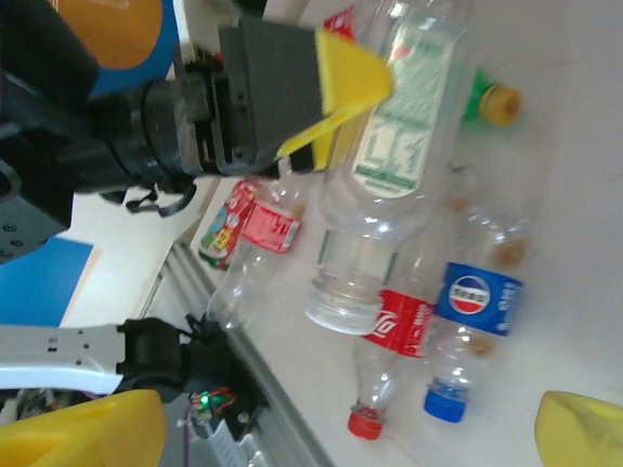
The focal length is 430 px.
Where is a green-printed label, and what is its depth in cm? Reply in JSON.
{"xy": [396, 141], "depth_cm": 19.9}
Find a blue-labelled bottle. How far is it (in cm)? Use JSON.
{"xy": [478, 298], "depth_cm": 29.3}
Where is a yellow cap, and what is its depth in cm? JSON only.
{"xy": [502, 100], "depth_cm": 33.2}
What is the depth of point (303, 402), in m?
0.465
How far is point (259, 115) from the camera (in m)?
0.181
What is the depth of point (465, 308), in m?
0.296
